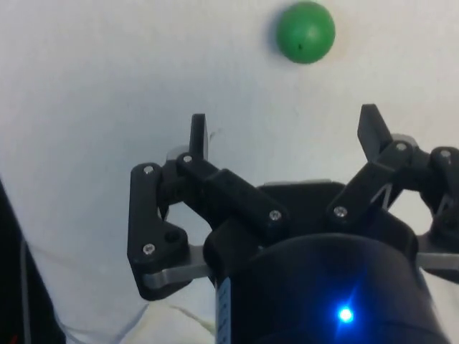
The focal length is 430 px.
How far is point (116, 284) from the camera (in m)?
0.571
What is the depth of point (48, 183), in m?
0.465
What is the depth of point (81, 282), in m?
0.572
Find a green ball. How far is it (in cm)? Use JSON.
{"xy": [306, 32], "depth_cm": 31.1}
